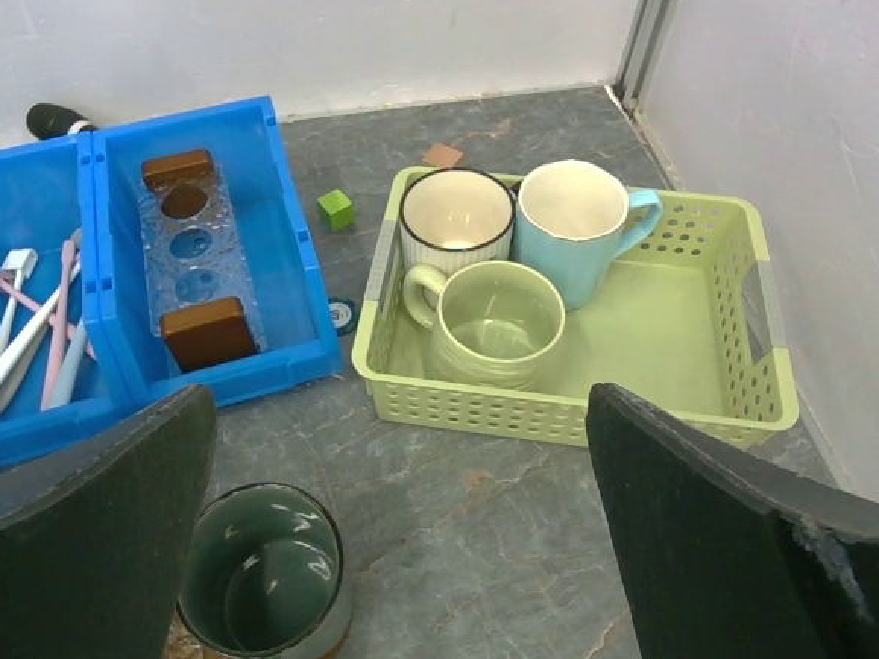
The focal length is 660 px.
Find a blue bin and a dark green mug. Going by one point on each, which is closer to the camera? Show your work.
Blue bin: at (233, 129), depth ≈ 57.0 cm
Dark green mug: at (264, 600), depth ≈ 41.1 cm
Depths: 41.1 < 57.0
Closer: dark green mug
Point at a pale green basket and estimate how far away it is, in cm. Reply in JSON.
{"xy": [676, 334], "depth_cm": 55.1}
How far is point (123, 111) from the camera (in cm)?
71.2
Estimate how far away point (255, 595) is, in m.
0.411
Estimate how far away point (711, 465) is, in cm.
9.4
